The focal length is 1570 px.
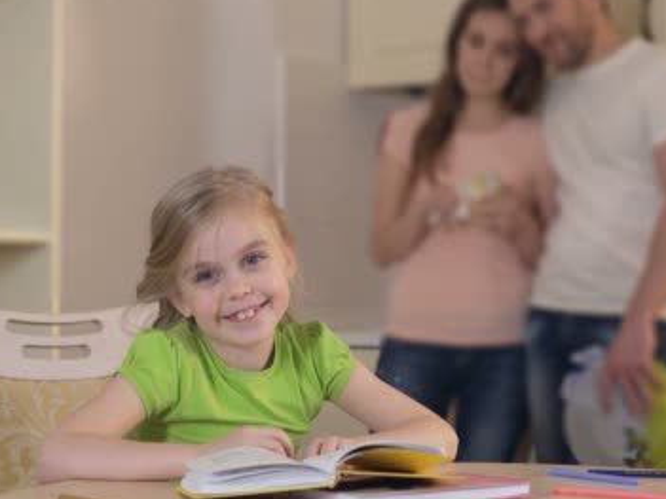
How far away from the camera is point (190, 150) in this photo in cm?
429

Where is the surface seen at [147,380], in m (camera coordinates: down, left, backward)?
(0.14, 0.20, -1.69)

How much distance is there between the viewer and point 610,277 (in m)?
3.25

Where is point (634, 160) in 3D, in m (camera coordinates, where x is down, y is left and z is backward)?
(-0.18, -0.61, -3.19)

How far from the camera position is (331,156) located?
14.0 feet

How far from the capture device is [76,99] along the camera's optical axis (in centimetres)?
393

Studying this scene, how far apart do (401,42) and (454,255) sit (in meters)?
0.96

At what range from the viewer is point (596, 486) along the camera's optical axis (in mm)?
1555

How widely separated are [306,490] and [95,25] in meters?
2.73

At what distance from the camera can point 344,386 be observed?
1819mm

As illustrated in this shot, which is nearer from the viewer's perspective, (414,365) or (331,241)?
(414,365)

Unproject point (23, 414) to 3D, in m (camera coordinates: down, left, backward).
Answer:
(0.20, 0.37, -1.90)

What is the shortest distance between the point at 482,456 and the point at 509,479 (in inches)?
68.8

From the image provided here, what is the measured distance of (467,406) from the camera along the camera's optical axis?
3.34 m

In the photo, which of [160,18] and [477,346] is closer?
[477,346]

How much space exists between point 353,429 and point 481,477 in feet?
1.26

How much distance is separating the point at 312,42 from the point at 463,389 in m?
1.31

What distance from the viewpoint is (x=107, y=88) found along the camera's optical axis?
4.02 metres

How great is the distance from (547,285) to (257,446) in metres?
1.91

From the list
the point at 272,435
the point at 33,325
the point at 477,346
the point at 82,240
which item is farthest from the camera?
the point at 82,240

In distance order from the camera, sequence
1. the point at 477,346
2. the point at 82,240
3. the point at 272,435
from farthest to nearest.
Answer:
the point at 82,240, the point at 477,346, the point at 272,435

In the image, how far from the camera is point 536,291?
3346 mm
